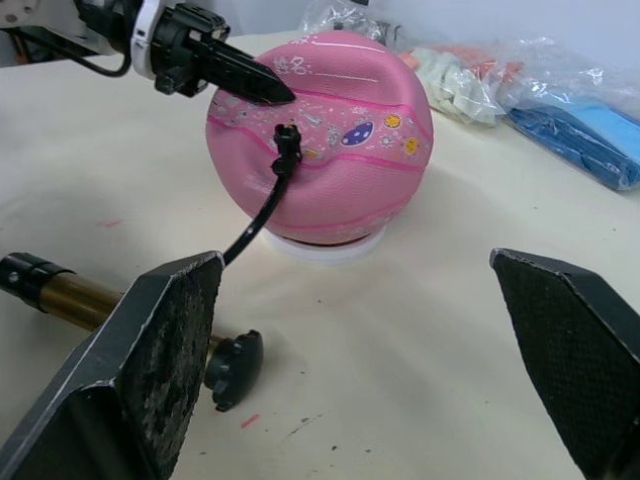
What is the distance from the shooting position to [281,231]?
0.924 ft

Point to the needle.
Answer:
(287,135)

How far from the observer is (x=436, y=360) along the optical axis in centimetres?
25.3

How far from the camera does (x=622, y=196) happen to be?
0.429 m

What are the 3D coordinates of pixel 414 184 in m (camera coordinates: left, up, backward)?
(-0.063, 0.038, -0.267)

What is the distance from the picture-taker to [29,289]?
0.815ft

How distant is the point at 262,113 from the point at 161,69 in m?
0.077

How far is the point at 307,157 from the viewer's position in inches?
10.63

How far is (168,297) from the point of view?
69mm

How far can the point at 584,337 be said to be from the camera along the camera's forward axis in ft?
0.222

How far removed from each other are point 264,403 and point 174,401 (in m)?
0.170

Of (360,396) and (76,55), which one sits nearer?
(360,396)

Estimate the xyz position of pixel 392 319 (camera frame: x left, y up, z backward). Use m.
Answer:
(-0.051, -0.056, -0.277)

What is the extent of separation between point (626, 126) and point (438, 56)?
26.0 centimetres

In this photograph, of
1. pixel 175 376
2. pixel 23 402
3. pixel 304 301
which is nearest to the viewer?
pixel 175 376

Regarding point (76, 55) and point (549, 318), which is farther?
point (76, 55)

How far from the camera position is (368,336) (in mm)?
266

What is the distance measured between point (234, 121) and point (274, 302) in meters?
0.138
